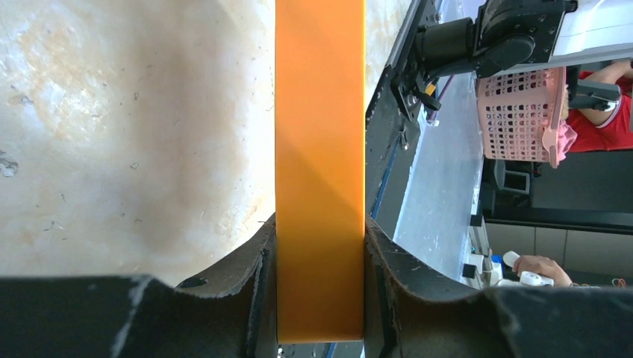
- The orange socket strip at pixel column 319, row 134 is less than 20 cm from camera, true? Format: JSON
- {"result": true}
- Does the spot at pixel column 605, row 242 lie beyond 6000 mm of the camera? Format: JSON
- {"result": false}
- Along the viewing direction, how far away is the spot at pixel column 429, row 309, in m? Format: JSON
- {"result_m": 0.049}
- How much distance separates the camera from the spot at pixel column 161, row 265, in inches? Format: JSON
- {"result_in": 5.6}
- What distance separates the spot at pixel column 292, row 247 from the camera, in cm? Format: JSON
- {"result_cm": 11.0}
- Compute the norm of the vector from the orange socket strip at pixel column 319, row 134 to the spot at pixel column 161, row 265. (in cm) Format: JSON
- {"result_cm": 9.4}
